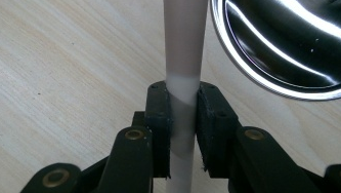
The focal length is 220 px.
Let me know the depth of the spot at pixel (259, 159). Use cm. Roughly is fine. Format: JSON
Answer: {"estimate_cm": 6}
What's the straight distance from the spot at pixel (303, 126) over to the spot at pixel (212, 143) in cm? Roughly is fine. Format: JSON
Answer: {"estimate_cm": 12}
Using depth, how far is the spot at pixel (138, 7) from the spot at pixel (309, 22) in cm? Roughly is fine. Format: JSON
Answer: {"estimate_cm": 12}
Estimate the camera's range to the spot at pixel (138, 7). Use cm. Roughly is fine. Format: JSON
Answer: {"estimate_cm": 16}
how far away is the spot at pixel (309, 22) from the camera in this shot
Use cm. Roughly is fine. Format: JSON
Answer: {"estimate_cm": 16}
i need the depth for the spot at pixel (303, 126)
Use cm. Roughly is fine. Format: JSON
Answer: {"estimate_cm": 16}
